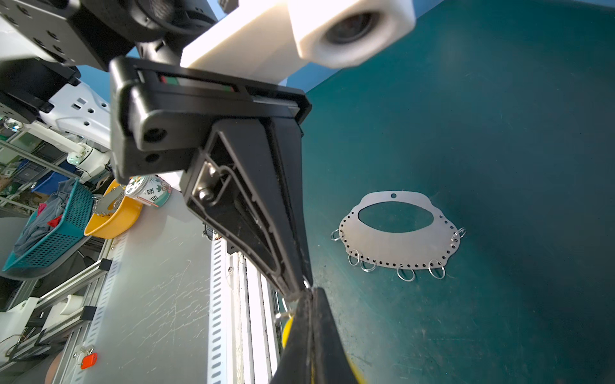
- distance camera to the spot at pixel (x=249, y=256) (inches): 4.5
- the spot at pixel (x=344, y=125) camera range (inches): 20.1
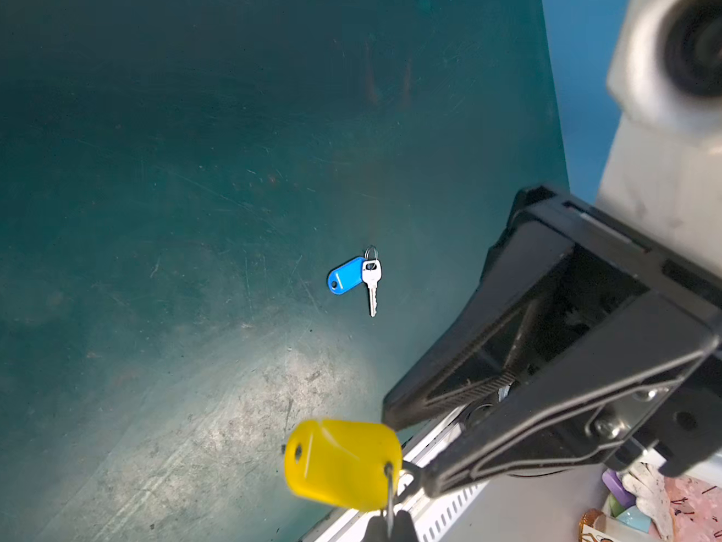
- distance camera to the spot at pixel (x=64, y=390) (inches): 9.5
- the spot at pixel (x=626, y=526) camera range (inches): 23.2
